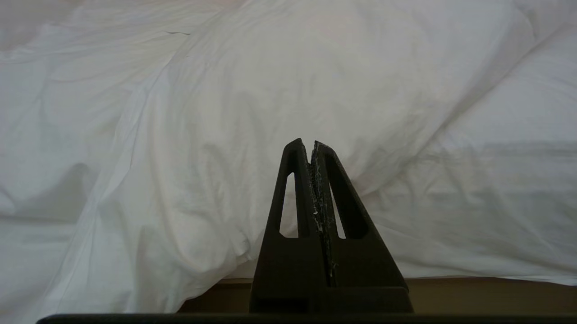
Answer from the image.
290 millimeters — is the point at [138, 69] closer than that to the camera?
no

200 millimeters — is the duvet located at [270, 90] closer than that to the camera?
no

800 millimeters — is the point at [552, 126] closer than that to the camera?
yes

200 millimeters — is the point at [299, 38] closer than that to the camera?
no

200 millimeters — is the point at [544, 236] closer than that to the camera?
no

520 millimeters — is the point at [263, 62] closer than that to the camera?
yes

